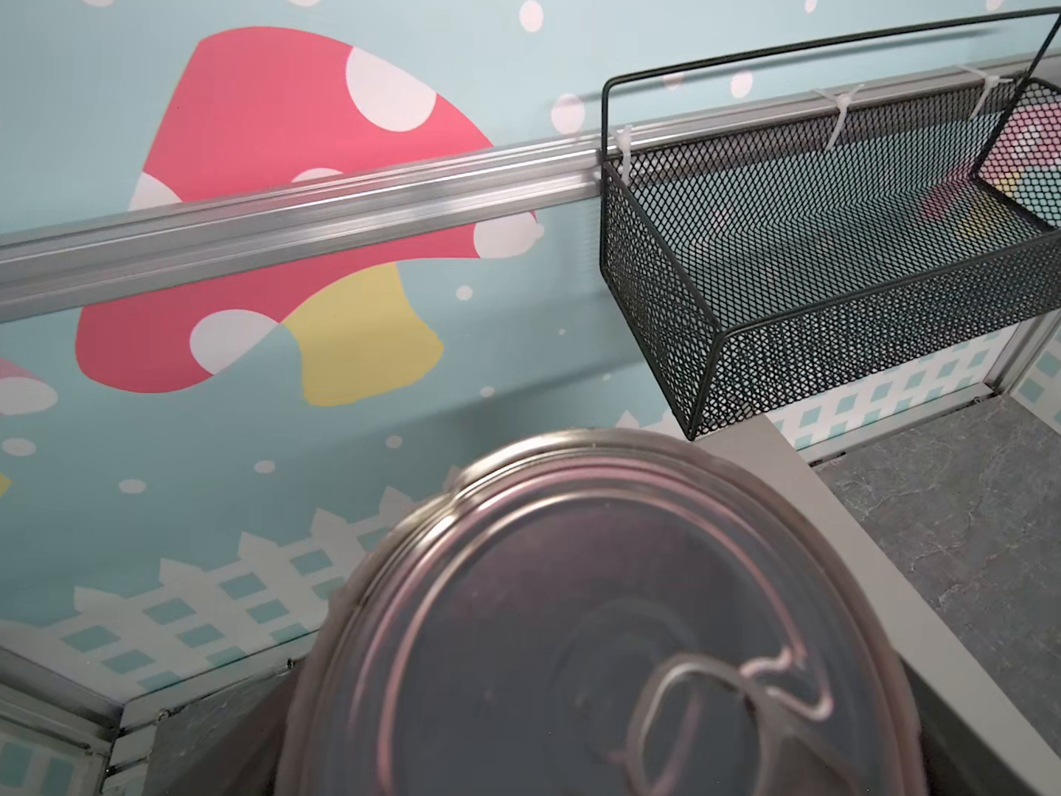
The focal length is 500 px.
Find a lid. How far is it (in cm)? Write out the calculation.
Location: (603, 649)
Edges: (326, 627), (876, 625)
Size in the image = sqrt((876 - 326)^2 + (627 - 625)^2) = 550 px
Actual size ≈ 8.4 cm
Distance = focal length * actual size / size in the image = 500 * 8.4 / 550 = 7.6 cm
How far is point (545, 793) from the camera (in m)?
0.063
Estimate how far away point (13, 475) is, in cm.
32.9
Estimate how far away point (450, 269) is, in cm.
35.8
